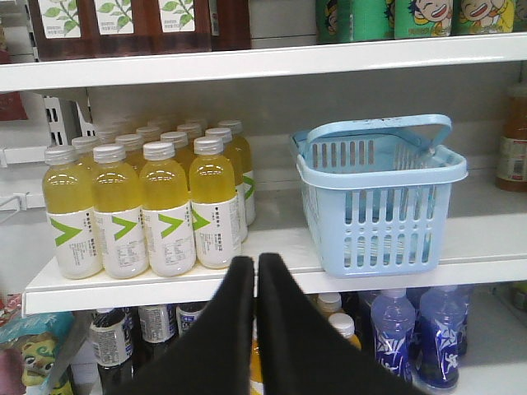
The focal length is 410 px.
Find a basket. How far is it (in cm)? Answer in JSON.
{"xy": [383, 224], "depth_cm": 50.1}
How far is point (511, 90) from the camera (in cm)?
78.1
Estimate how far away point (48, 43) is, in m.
0.505
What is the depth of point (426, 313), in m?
0.685
